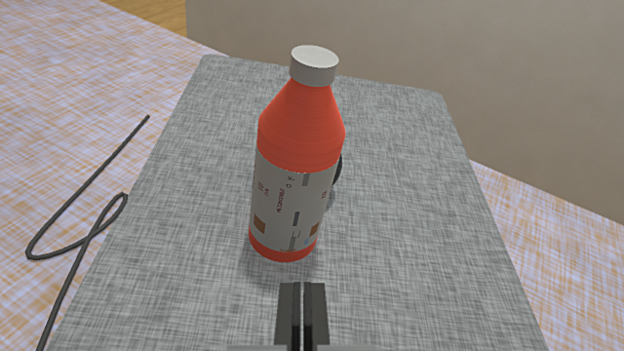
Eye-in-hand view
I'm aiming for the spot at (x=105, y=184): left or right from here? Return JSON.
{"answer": "left"}
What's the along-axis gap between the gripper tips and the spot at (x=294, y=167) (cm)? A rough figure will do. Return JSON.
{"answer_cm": 15}
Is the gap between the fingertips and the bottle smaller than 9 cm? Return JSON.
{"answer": false}
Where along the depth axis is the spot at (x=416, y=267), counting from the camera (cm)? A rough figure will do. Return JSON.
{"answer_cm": 36}
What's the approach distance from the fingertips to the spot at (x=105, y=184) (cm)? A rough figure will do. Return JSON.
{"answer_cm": 24}
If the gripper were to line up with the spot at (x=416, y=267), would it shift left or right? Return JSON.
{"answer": "right"}
